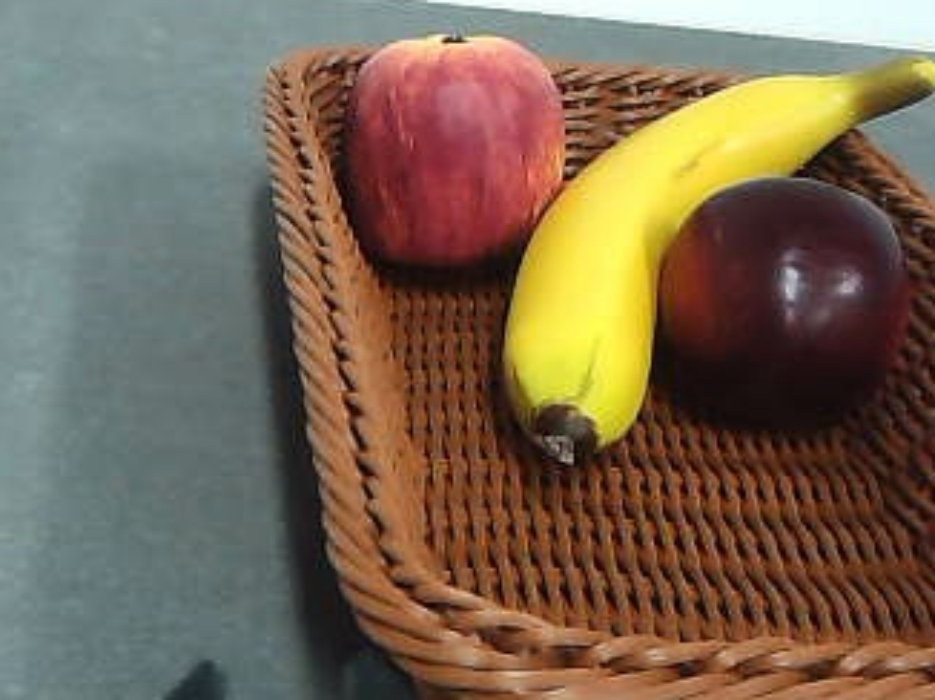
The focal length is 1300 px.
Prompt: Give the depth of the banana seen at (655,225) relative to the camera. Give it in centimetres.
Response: 37.2

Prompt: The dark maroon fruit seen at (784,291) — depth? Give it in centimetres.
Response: 33.4

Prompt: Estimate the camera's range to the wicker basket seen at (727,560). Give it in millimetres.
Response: 315

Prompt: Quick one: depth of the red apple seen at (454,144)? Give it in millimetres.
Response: 378

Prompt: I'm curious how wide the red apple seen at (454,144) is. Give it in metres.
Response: 0.066

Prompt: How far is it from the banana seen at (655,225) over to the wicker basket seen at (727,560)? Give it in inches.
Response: 4.1

